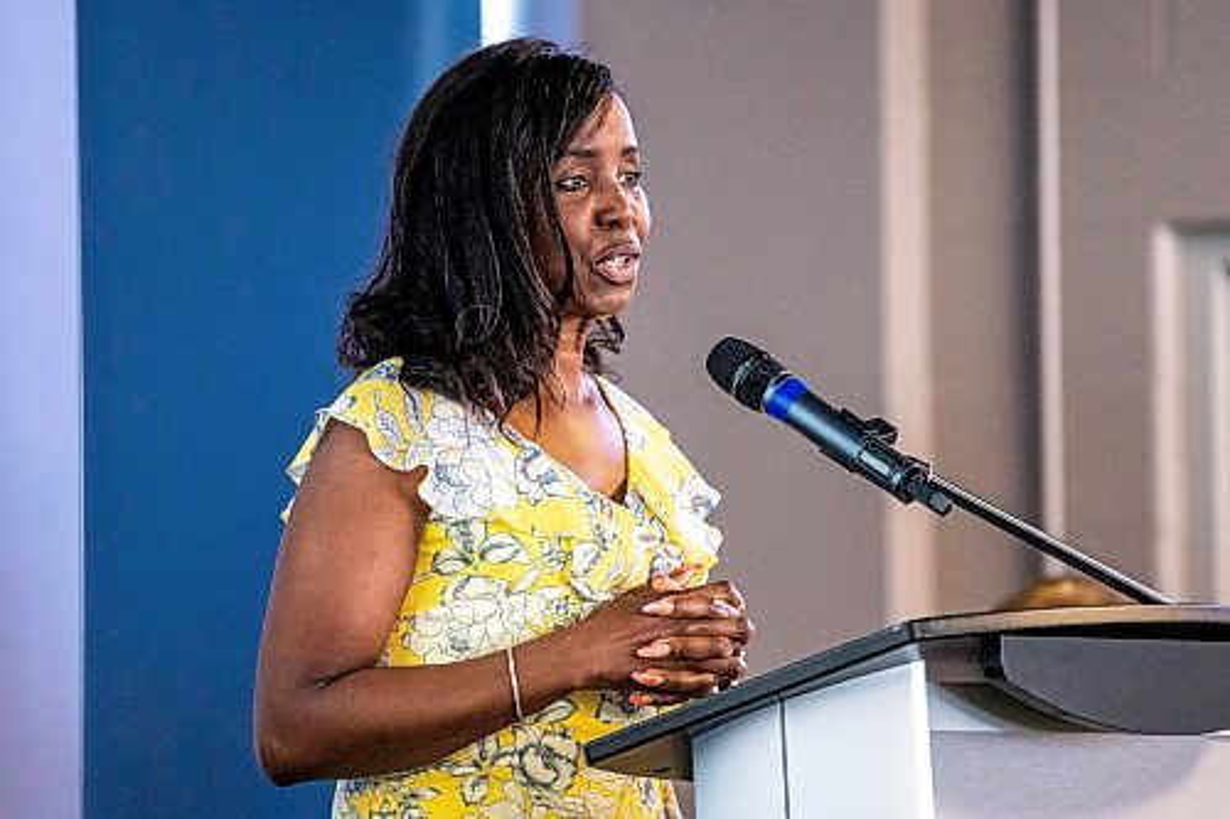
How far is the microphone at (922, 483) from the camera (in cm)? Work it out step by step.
Opposite edges: (711, 348), (1146, 602)
True span across the line of sight ≈ 38.5 cm
Span in the image = √((1146 - 711)² + (602 - 348)²) = 504 px
Focal length ≈ 6960 px
Depth = focal length · true span / span in the image = 6960 · 38.5 / 504 = 531.7 cm
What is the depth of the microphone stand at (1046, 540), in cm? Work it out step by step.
Opposite edges: (928, 479), (1166, 604)
True span across the line of sight ≈ 20.4 cm
Span in the image = √((1166 - 928)² + (604 - 479)²) = 269 px
Depth = focal length · true span / span in the image = 6960 · 20.4 / 269 = 527.8 cm
